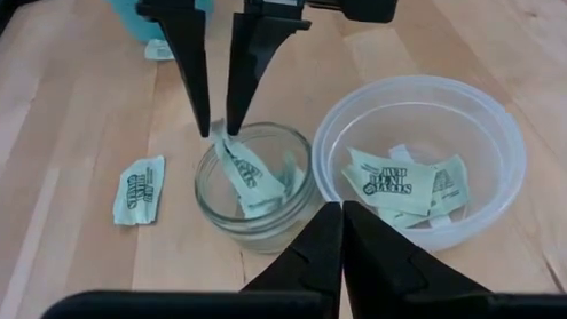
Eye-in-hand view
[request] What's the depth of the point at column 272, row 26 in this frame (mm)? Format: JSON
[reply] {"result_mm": 199}
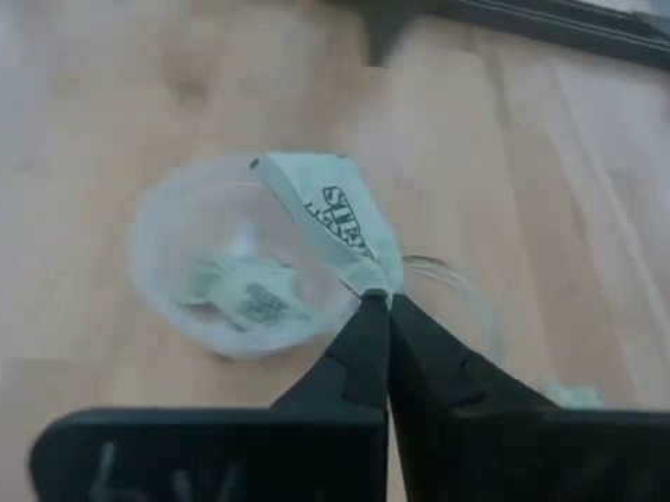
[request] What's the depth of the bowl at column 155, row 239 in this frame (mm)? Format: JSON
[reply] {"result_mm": 203}
